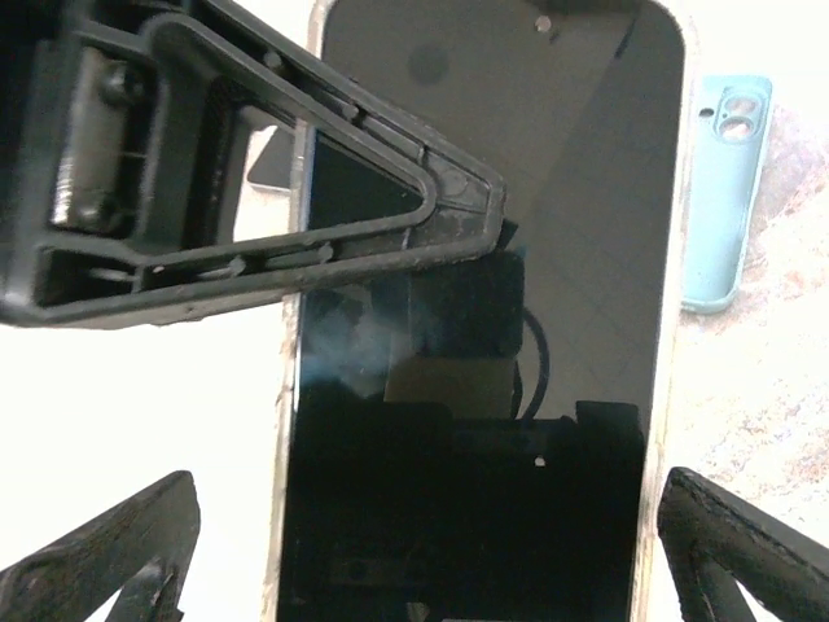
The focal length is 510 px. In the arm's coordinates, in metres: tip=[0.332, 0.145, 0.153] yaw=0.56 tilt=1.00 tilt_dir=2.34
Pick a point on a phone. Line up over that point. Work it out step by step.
Phone: at (735, 103)
Where the gripper would land: (441, 503)
Offset right in the image ≈ 0.138 m
Offset up in the image ≈ 0.228 m
Image right, in the arm's axes = (cos(yaw), sin(yaw)) = (cos(0.56), sin(0.56)) = (0.847, 0.531)
Image up, in the arm's axes = (-sin(yaw), cos(yaw)) = (-0.531, 0.847)
Move = offset right · image right + offset up · image up = 0.138 · (0.847, 0.531) + 0.228 · (-0.531, 0.847) = (-0.004, 0.266) m
Target = tip + move = (0.332, 0.145) + (-0.004, 0.266) = (0.328, 0.411) m
Distance to move = √((-0.004)² + 0.266²) = 0.266 m
Lined up already (within 0.02 m)? 0.266 ≥ 0.02, so no
